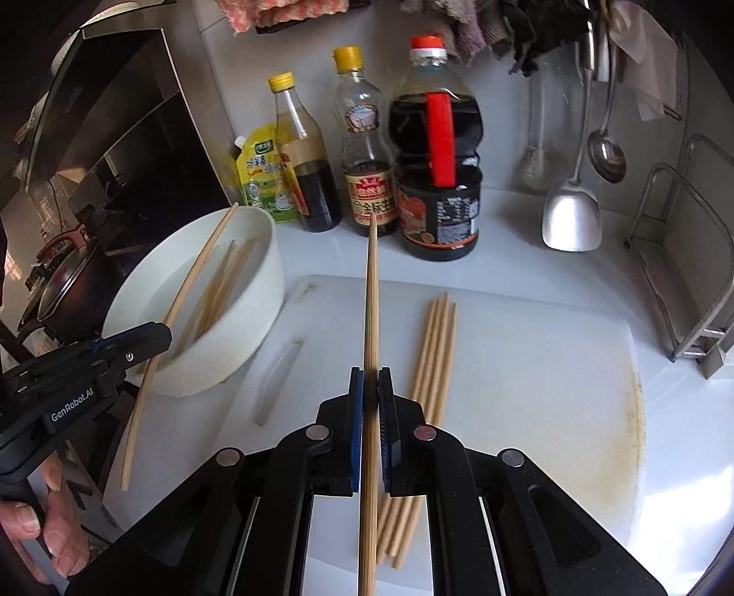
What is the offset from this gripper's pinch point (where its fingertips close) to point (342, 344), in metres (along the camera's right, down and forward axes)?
(-0.025, -0.007, 0.136)

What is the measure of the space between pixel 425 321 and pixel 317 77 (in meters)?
0.366

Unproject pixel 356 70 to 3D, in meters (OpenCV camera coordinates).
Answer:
(-0.013, -0.262, 0.221)

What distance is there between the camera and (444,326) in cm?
25.1

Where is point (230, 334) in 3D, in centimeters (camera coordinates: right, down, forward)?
(-12.5, 1.9, 23.4)

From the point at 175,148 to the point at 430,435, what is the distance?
0.528 metres

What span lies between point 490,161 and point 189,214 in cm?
54.0

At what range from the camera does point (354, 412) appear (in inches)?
3.46

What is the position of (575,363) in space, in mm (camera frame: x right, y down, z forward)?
(190, 47, 205)

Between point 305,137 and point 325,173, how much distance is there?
0.062 metres

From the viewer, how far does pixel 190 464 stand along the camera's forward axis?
0.211 meters

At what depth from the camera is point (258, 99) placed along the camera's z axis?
32.8 centimetres

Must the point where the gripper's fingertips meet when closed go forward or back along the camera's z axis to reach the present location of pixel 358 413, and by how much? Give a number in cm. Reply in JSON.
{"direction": "back", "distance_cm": 4.1}

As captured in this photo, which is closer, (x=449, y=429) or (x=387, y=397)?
(x=387, y=397)

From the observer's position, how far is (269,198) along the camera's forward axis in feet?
1.431

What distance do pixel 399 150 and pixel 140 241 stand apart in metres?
0.727

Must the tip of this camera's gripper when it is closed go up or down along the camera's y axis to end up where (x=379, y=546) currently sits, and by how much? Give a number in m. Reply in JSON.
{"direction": "down", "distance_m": 0.125}

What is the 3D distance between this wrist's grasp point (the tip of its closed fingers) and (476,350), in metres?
0.141

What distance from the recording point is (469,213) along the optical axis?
0.284 metres

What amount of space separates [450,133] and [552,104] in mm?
201

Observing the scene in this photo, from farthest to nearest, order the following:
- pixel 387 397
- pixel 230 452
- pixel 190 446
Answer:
pixel 190 446 > pixel 387 397 > pixel 230 452

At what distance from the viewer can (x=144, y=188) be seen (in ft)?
1.352

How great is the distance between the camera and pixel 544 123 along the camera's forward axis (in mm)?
254

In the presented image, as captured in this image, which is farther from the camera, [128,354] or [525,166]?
[525,166]

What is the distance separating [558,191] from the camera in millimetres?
266

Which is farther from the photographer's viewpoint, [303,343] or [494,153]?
[494,153]

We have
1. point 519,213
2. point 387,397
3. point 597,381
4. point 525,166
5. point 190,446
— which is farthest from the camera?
point 519,213
